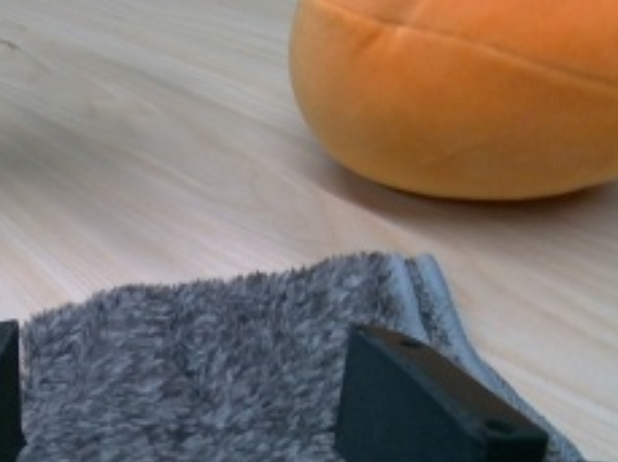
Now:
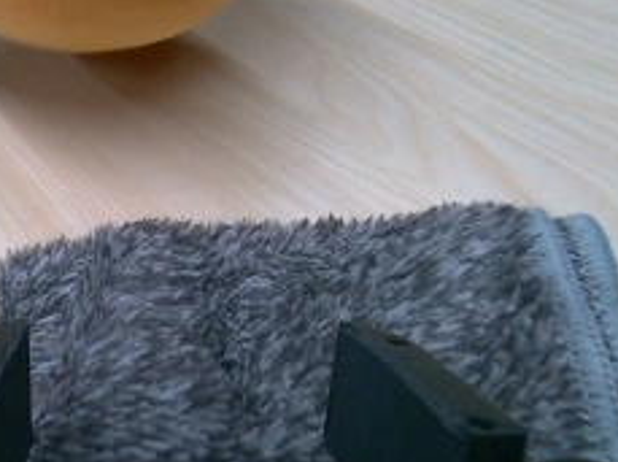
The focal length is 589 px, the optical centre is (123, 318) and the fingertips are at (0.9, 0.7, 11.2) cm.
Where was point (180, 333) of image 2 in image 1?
[154, 353]
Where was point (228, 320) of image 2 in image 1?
[188, 344]
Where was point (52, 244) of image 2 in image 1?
[63, 307]
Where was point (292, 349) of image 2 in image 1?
[233, 358]
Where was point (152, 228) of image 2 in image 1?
[132, 289]
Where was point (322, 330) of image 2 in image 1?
[252, 344]
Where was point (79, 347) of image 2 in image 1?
[85, 365]
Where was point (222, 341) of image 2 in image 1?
[185, 358]
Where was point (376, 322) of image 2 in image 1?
[288, 335]
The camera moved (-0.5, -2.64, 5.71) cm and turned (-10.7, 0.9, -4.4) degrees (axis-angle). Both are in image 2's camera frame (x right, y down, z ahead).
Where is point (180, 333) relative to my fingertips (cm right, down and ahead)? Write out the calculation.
In image 1: (154, 353)
Lens distortion: small
Corrected for the turn = (154, 353) rotated by (10.7, -0.9, 4.4) degrees = (146, 245)
Disparity in y = 245 - 333 = -88 px
Pixels from centre = 245 - 318 = -73 px
Depth = (focal length * move down - pixels from centre * move ahead) / disparity = (589 * (-2.64) - (-73) * 5.71) / (-88) = (-1554.96 - (-416.83)) / (-88) = -1138.13 / (-88) = 12.9 cm
Right of the camera = (x - centre x) * depth / focal length = (180 - 123) * 12.9 / 589 = 1.2 cm
Down from the camera = (y - centre y) * depth / focal length = (333 - 318) * 12.9 / 589 = 0.3 cm
Offset = (right, down, depth) - fingertips = (1.2, 0.3, 12.9) - (0.9, 0.7, 11.2) = (0.3, -0.4, 1.7) cm
Is that point where the fingertips would close? no
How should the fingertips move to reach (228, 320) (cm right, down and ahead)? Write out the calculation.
In image 1: (188, 344)
Lens distortion: small
Corrected for the turn = (188, 344) rotated by (10.7, -0.9, 4.4) degrees = (181, 238)
Disparity in y = 238 - 320 = -82 px
Pixels from centre = 238 - 318 = -80 px
Depth = (focal length * move down - pixels from centre * move ahead) / disparity = (589 * (-2.64) - (-80) * 5.71) / (-82) = (-1554.96 - (-456.8)) / (-82) = -1098.16 / (-82) = 13.4 cm
Right of the camera = (x - centre x) * depth / focal length = (228 - 123) * 13.4 / 589 = 2.4 cm
Down from the camera = (y - centre y) * depth / focal length = (320 - 318) * 13.4 / 589 = 0.0 cm
Offset = (right, down, depth) - fingertips = (2.4, 0.0, 13.4) - (0.9, 0.7, 11.2) = (1.5, -0.7, 2.2) cm
Is that point where the fingertips would close? no
